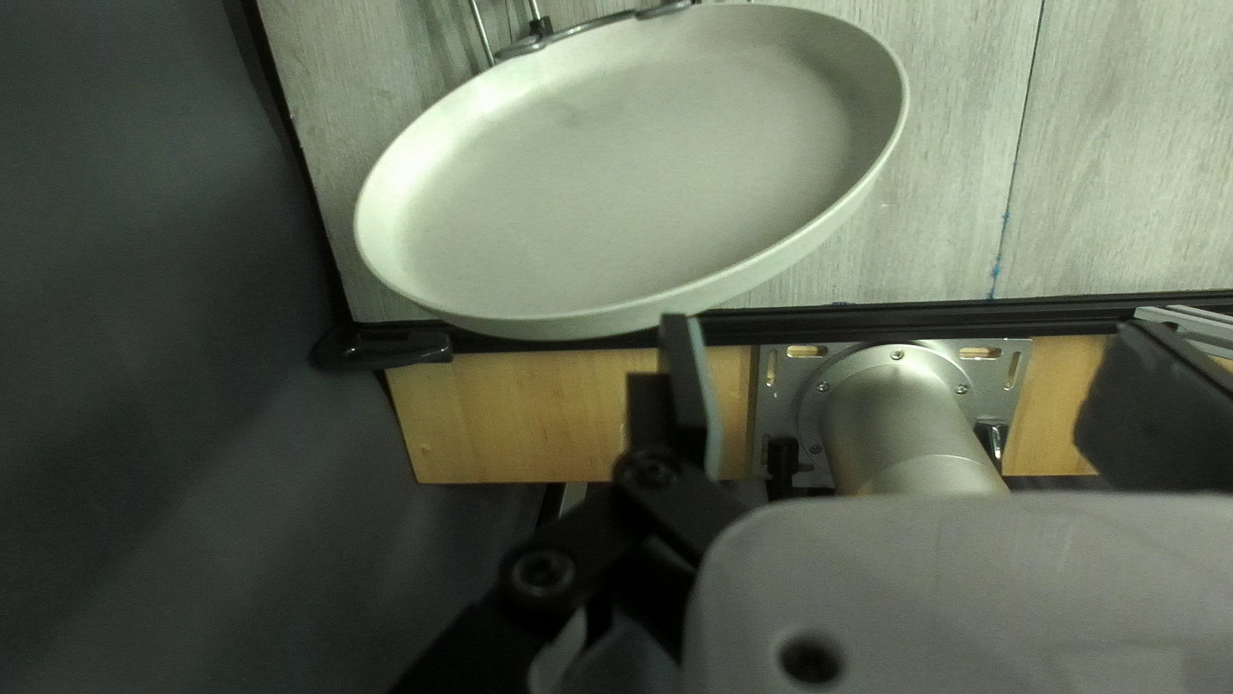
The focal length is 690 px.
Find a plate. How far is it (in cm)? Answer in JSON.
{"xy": [629, 180], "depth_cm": 33.2}
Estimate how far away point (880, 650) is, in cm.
6.6
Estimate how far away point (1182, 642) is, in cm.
6.5
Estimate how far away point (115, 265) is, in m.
0.359
